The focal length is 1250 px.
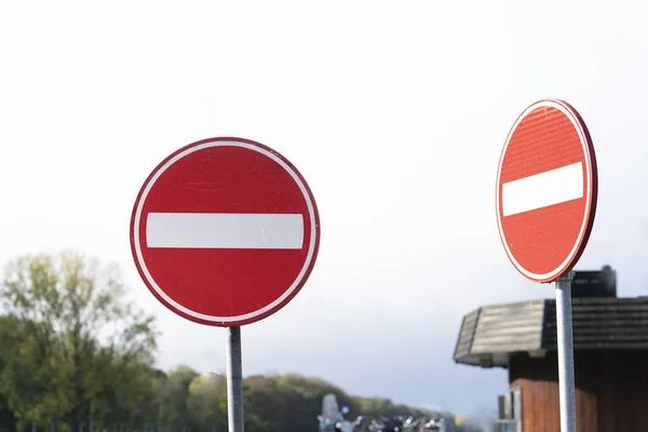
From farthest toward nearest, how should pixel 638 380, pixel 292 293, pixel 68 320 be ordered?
pixel 68 320
pixel 638 380
pixel 292 293

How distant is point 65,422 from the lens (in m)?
61.8

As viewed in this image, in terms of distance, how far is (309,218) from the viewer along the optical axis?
464 centimetres

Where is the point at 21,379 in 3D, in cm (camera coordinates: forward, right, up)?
(6084, -1476, -797)

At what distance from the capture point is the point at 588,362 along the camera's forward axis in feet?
67.9

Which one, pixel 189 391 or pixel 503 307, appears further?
pixel 189 391

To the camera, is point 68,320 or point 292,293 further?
point 68,320

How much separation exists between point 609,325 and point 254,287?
16585 millimetres

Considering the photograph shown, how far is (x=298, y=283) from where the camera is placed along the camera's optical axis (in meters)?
4.55

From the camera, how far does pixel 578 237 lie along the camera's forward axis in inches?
187

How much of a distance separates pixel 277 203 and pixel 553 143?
3.85 feet

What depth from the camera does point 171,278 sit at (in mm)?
4645

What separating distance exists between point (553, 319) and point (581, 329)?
1.92ft

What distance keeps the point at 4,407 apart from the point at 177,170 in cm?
6713

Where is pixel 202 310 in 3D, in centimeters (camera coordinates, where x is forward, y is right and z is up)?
(456, -44, -35)

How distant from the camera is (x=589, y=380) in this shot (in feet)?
67.6

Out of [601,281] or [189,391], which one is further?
[189,391]

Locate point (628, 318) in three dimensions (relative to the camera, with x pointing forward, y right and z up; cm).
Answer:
(2038, 496, -167)

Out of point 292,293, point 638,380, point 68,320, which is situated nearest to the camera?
point 292,293

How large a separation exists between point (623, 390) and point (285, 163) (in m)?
16.7

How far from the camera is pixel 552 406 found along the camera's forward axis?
21188 mm

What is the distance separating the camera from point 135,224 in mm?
4684

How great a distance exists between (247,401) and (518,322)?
37.8 metres
